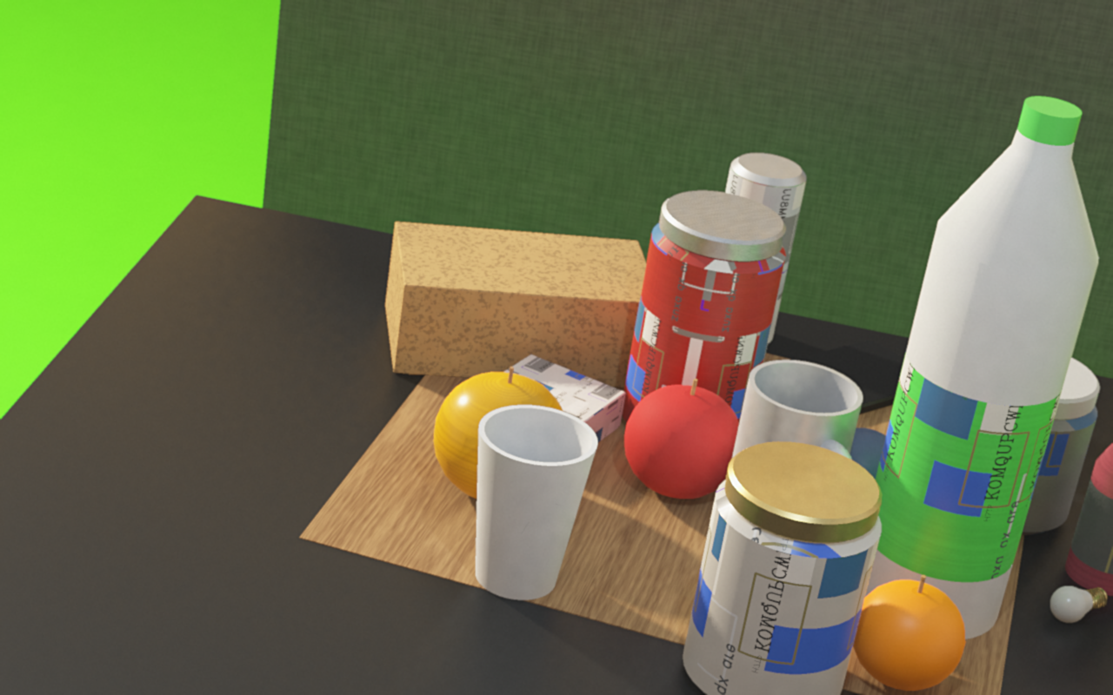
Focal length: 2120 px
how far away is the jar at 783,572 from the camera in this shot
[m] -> approximately 1.08 meters
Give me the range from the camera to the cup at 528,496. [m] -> approximately 1.15 meters
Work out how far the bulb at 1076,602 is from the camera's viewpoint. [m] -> approximately 1.24 meters
